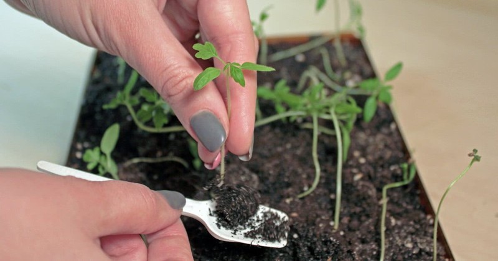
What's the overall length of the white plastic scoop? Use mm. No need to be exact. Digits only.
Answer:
98
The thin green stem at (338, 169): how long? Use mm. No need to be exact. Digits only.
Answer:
51
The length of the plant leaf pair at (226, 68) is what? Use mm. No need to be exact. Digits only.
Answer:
28
